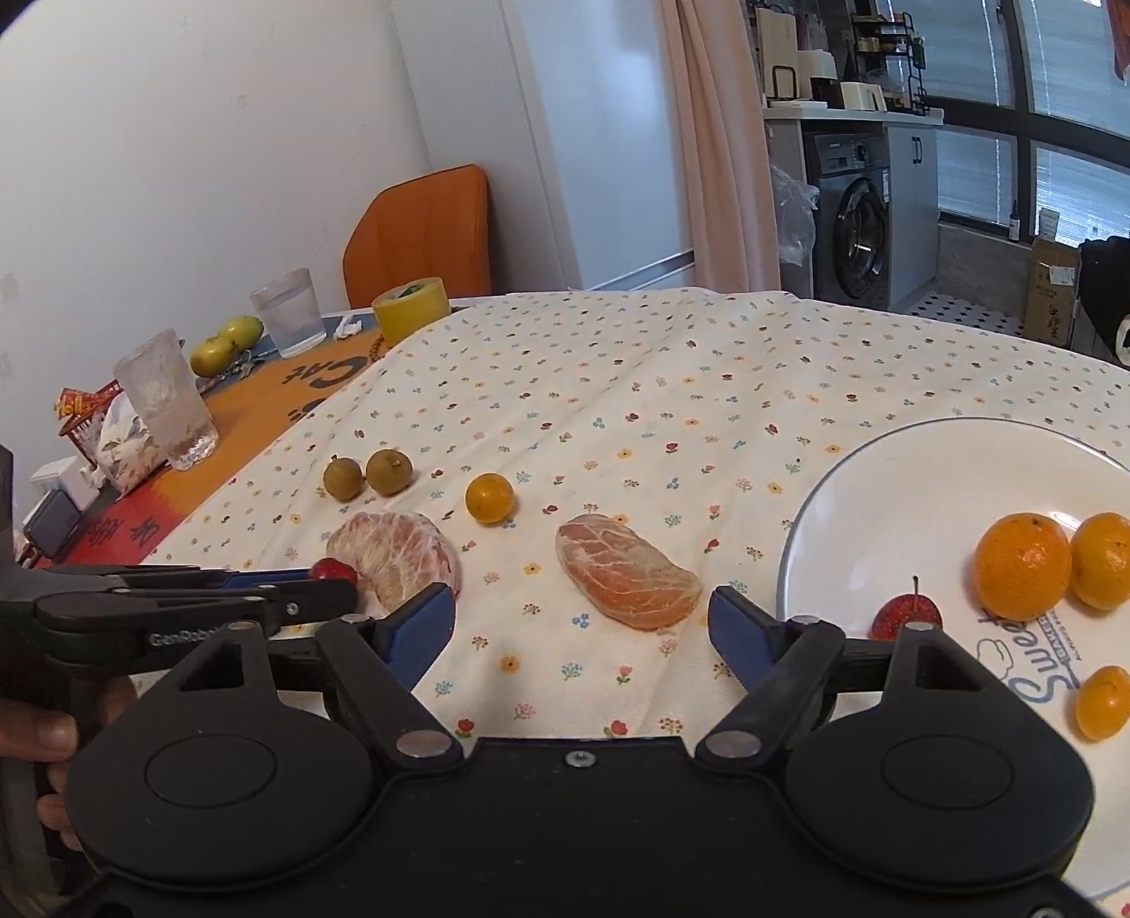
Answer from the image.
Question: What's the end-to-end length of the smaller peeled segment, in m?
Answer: 0.063 m.

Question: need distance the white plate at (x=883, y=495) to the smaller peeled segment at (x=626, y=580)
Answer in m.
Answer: 0.108 m.

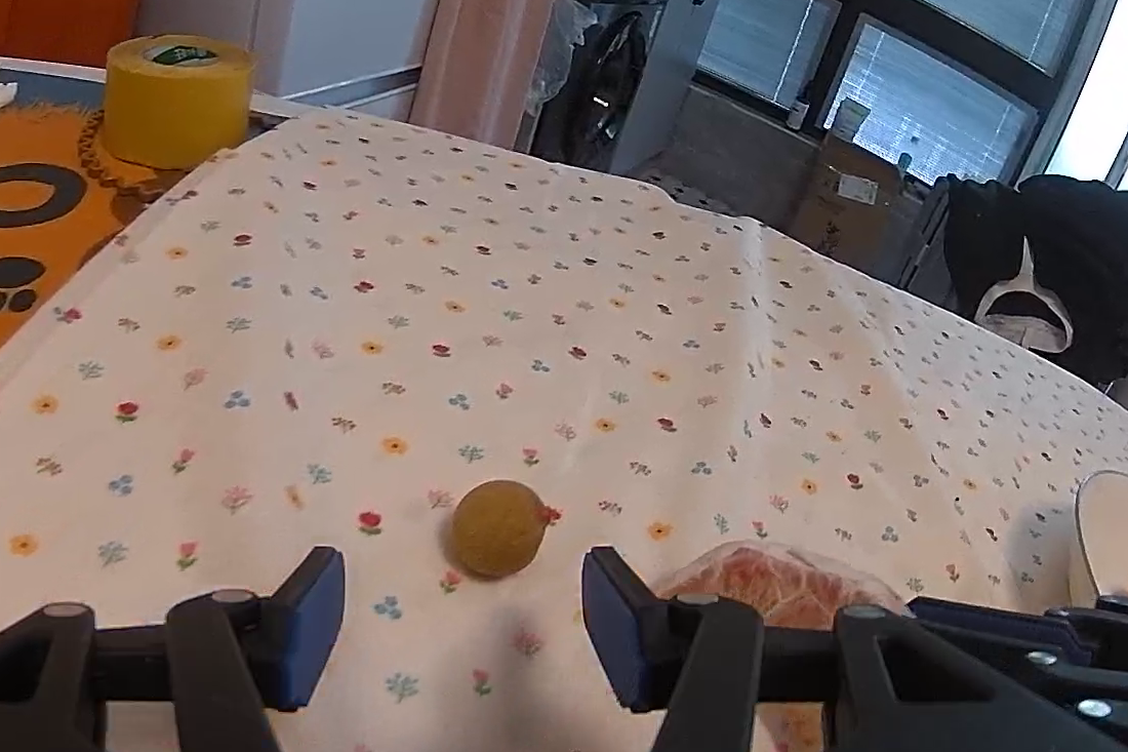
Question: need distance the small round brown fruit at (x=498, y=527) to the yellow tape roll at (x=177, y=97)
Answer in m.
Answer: 0.263 m.

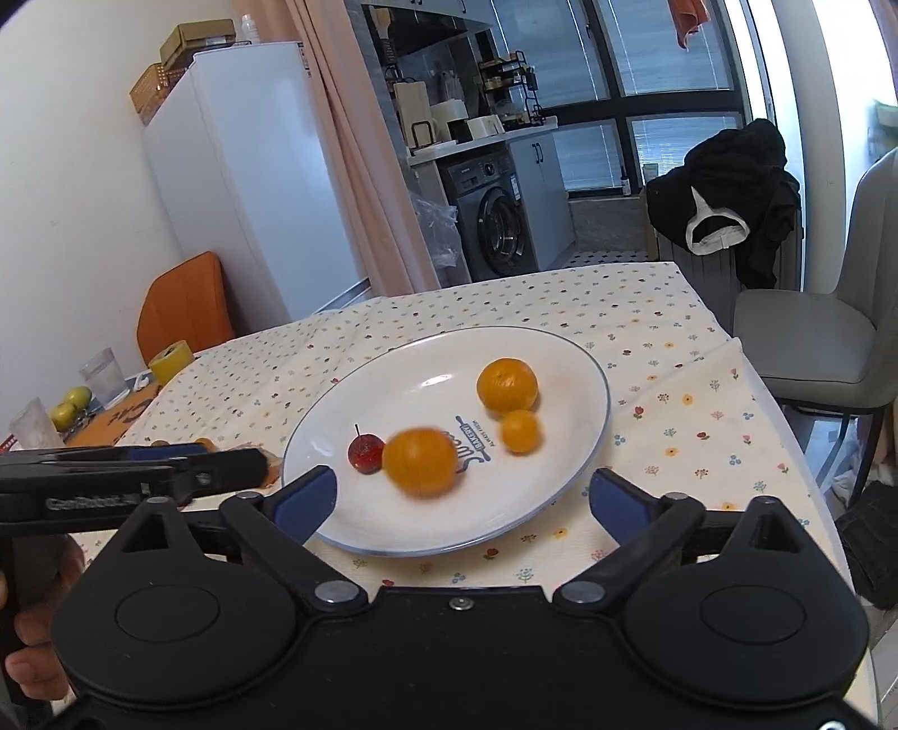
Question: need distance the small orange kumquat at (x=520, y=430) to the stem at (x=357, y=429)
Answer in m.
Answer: 0.122 m.

